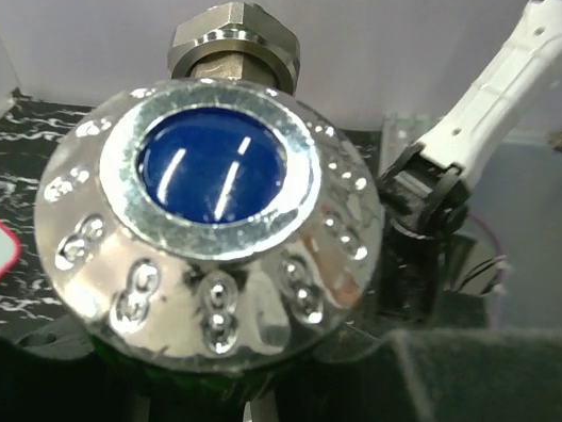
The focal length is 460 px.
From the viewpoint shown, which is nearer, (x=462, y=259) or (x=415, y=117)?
(x=462, y=259)

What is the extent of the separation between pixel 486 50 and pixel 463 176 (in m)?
0.30

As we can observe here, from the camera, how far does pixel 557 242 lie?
24.68 inches

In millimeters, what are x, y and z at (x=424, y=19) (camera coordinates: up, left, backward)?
(271, -200, -677)

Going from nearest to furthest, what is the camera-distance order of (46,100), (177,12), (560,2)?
(560,2), (177,12), (46,100)

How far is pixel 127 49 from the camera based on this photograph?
790 millimetres

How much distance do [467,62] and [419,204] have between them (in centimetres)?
32.5

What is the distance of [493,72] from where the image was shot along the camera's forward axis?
49.5 cm

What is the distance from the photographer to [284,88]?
0.13 meters

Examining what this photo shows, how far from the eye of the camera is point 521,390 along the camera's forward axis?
0.114 feet

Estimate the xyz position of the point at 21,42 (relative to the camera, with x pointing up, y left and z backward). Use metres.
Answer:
(0.329, 0.502, -0.818)

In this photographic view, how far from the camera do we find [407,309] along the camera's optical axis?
0.55 m

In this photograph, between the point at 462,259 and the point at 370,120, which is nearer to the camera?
the point at 462,259

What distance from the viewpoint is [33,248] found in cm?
60.3

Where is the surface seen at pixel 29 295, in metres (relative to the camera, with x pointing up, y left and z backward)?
(-0.109, 0.322, -0.550)

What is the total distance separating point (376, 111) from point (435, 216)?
34.2 cm

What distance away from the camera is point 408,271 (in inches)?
22.51

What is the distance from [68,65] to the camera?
0.84 meters

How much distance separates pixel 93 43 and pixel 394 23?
0.52 metres

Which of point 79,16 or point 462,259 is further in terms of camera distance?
point 79,16

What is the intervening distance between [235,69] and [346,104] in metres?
0.70

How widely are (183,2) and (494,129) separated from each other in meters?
0.49

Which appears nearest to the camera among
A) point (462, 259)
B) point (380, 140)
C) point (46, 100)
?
point (462, 259)
